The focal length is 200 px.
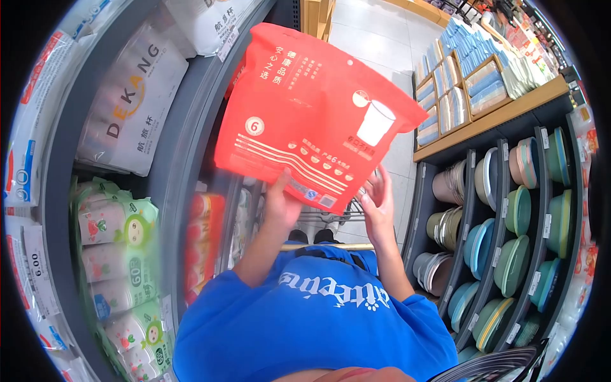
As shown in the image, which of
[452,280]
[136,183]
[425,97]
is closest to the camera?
[136,183]

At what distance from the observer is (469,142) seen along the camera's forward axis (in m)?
0.942

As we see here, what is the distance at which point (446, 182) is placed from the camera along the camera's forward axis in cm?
129.1

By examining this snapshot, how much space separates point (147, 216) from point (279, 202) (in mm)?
271

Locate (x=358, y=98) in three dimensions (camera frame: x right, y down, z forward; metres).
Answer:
(0.084, -0.154, 0.266)

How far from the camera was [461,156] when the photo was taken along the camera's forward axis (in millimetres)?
1082

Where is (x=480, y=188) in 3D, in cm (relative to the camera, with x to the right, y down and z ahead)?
(113.7, -6.5, 87.1)

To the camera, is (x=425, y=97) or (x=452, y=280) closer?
(x=452, y=280)

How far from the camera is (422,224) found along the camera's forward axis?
1.542 metres

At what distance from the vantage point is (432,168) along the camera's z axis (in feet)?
4.965

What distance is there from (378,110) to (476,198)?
1256 mm

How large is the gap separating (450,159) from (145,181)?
5.922 feet

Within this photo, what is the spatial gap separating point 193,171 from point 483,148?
1.474 meters

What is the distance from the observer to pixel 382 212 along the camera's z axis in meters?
0.356

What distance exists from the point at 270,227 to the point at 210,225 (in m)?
0.262

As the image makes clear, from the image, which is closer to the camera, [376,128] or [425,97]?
[376,128]

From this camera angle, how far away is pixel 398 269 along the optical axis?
1.230ft

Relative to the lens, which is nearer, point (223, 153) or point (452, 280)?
point (223, 153)

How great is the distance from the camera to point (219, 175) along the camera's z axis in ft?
2.064

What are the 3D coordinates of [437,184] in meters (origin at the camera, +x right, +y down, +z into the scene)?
(1.174, -0.119, 1.427)

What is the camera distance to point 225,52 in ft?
1.051

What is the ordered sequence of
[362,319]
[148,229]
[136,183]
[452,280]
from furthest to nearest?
[452,280]
[136,183]
[148,229]
[362,319]

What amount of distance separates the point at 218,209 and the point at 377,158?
492 mm
